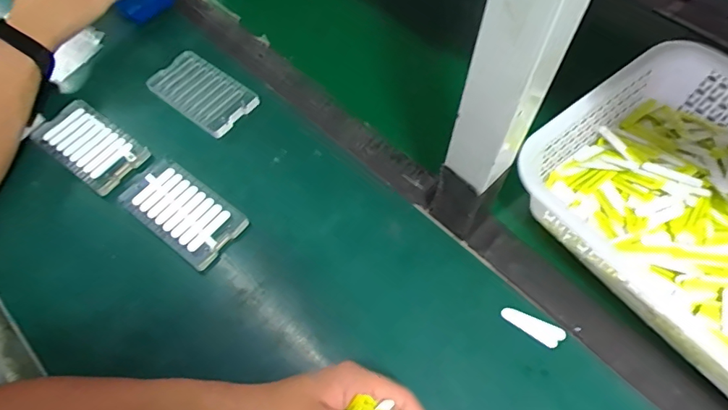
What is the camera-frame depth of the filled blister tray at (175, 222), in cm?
48.1
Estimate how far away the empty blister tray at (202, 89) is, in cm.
55.7
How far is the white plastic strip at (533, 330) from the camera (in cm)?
42.2
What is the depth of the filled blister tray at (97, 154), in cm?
52.1
